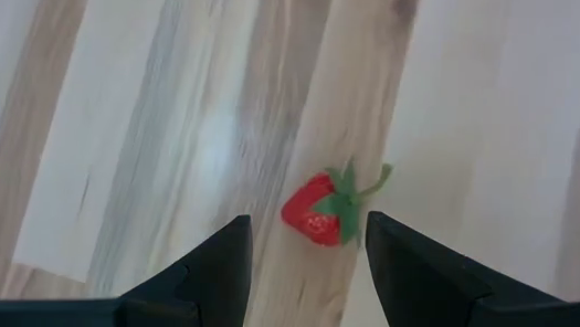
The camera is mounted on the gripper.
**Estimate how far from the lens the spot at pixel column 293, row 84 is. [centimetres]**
around 18.6 cm

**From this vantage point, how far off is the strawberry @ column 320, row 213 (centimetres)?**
around 16.7 cm

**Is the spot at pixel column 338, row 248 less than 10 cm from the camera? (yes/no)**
no

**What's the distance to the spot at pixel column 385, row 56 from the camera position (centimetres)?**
around 18.5 cm

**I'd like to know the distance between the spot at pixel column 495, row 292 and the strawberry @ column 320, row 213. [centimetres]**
around 10.8 cm

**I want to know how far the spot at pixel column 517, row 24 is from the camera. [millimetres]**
around 184 mm

